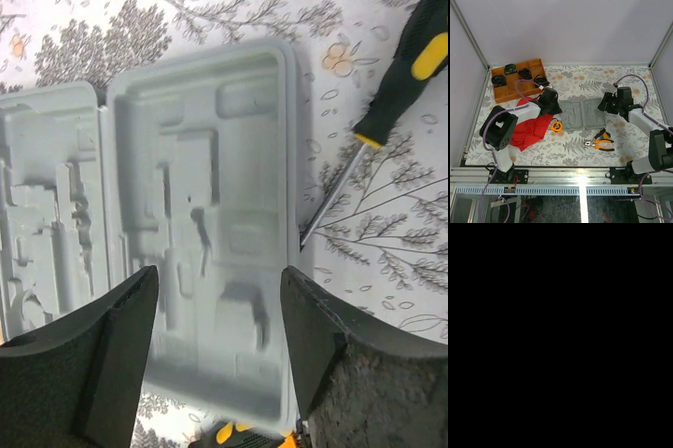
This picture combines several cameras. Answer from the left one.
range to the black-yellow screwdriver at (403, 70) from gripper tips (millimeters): 122
